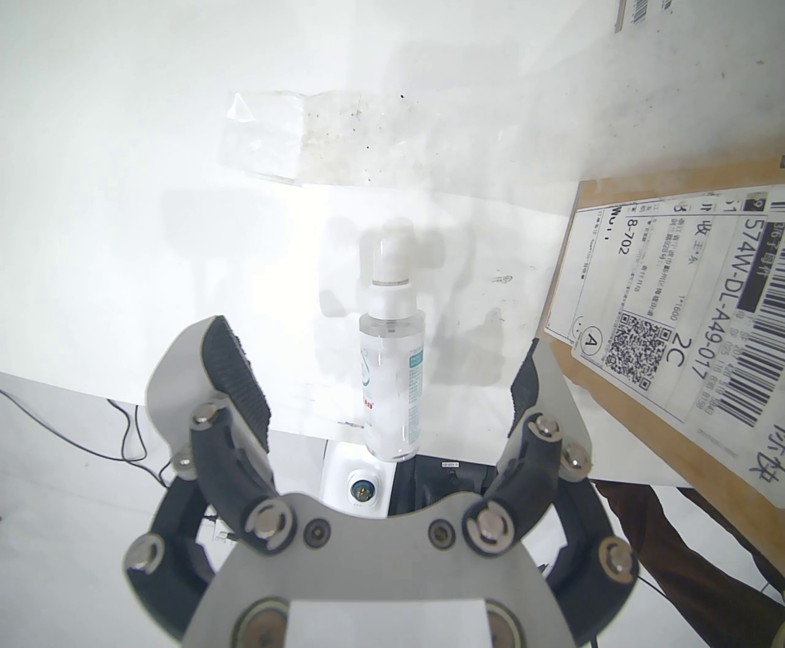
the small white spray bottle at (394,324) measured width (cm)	3.6
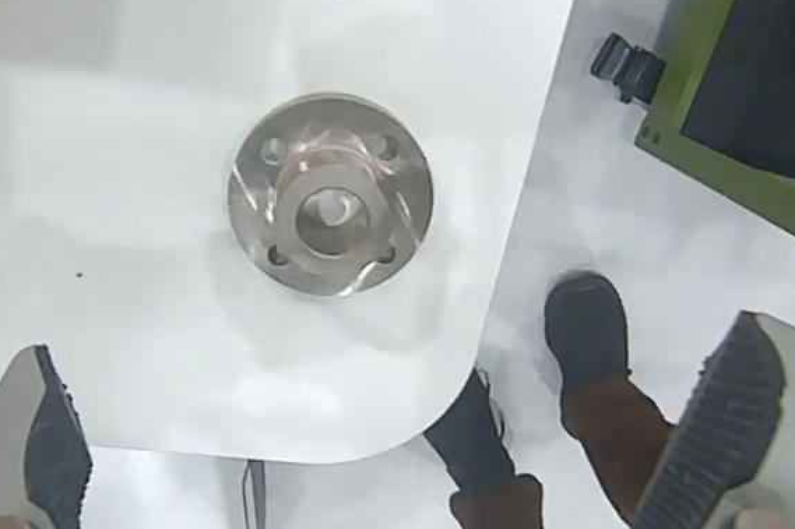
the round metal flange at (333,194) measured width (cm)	5.5
